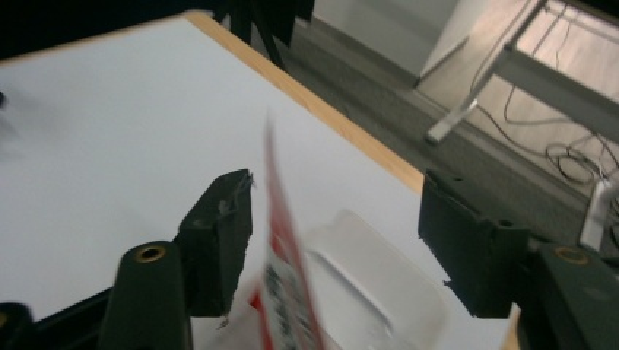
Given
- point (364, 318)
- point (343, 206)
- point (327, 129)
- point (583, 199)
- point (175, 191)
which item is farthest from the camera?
point (583, 199)

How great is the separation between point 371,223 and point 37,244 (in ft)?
1.204

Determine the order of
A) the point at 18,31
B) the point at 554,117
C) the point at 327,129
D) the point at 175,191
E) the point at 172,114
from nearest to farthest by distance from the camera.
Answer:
1. the point at 175,191
2. the point at 172,114
3. the point at 327,129
4. the point at 18,31
5. the point at 554,117

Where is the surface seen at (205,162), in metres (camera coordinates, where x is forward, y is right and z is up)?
(0.415, -0.136, 0.016)

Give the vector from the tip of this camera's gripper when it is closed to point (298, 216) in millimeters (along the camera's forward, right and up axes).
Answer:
(285, -22, -46)

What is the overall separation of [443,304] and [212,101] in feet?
1.372

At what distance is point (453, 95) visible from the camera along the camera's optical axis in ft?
5.760

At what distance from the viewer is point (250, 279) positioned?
339mm

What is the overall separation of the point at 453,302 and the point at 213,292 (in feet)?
1.238

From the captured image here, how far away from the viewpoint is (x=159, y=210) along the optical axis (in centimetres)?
36.4

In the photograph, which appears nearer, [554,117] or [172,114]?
[172,114]

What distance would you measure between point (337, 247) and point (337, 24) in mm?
1747

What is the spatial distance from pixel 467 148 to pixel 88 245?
1.568m

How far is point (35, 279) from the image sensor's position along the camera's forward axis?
0.979ft

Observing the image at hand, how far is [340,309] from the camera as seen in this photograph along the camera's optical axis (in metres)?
0.340

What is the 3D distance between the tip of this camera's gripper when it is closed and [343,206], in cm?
31.2

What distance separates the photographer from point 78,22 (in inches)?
24.09

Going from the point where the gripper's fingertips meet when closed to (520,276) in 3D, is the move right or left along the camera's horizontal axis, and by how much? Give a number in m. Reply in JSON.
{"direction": "right", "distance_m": 0.037}

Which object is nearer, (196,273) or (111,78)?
(196,273)

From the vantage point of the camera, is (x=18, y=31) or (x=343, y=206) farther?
(x=18, y=31)

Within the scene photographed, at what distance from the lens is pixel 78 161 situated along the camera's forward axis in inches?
14.93

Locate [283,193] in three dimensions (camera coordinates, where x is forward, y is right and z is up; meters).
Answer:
(0.413, -0.032, -0.024)

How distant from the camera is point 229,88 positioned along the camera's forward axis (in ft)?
1.664

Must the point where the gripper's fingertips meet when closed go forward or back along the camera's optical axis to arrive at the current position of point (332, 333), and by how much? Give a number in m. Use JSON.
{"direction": "forward", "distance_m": 0.212}

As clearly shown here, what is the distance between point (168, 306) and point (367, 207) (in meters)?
0.390

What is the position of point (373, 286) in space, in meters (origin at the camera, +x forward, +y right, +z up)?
(0.362, 0.073, -0.128)

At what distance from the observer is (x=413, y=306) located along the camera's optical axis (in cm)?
35.9
